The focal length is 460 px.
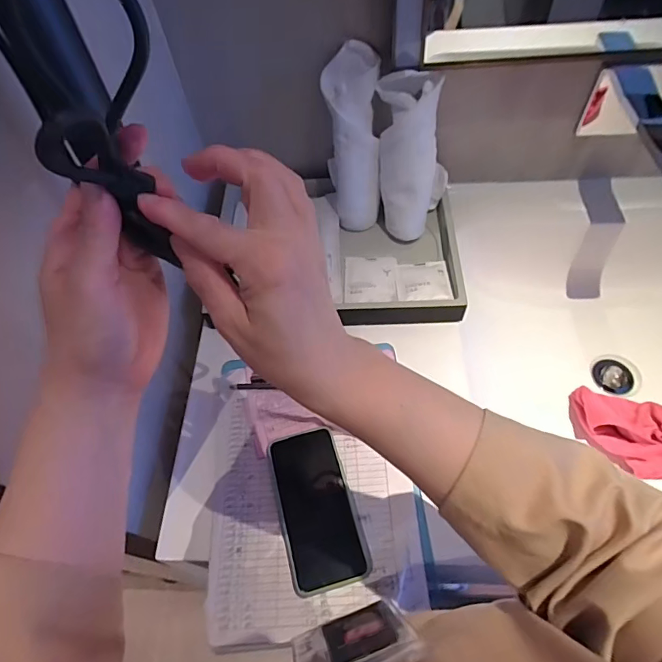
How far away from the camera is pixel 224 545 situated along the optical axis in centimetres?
48.6

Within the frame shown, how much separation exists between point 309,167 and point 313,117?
0.229ft

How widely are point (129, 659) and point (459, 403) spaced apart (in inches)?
48.83

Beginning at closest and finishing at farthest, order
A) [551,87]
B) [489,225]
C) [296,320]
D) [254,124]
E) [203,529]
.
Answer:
[296,320] → [203,529] → [551,87] → [254,124] → [489,225]

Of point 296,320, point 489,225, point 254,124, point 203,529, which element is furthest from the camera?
point 489,225

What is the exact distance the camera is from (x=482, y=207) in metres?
0.835

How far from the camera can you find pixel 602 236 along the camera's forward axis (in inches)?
29.09

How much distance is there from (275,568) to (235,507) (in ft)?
0.253

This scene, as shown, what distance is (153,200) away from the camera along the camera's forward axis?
23.6 cm

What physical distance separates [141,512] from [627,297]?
3.557 ft

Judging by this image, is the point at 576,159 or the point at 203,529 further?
the point at 576,159

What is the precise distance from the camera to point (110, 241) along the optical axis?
0.765 ft

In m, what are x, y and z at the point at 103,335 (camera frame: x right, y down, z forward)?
(-0.114, 0.002, 0.233)

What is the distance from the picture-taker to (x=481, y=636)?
0.275m

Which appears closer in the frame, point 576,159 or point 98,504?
point 98,504

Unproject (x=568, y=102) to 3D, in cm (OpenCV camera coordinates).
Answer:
(31.6, -30.5, 61.9)

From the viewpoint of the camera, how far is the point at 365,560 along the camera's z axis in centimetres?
46.7

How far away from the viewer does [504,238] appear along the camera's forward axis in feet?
2.705

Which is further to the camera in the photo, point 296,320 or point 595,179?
point 595,179

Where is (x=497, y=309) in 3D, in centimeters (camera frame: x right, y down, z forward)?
(31.6, -4.0, 88.1)

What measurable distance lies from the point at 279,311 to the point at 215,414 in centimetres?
38.0

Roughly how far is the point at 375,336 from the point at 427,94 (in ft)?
1.007

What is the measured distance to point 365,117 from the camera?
59.1cm
